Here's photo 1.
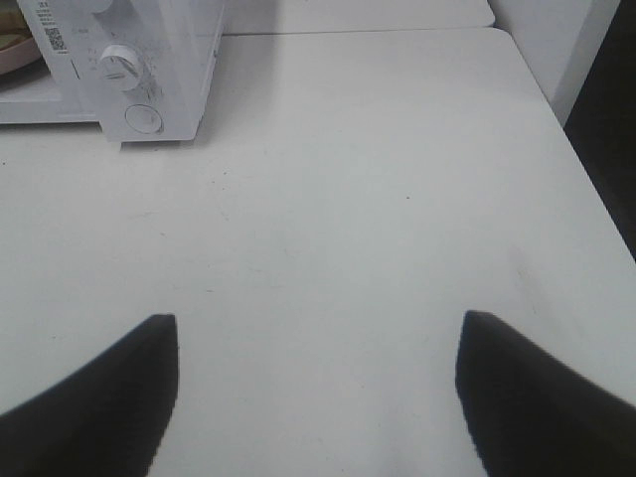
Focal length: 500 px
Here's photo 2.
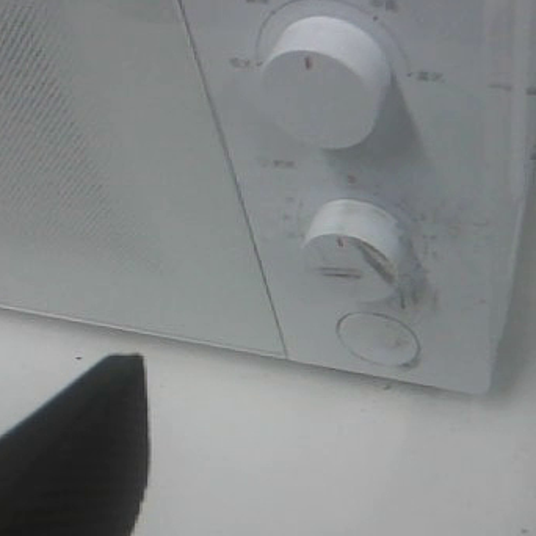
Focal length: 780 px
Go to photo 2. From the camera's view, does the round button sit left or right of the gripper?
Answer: right
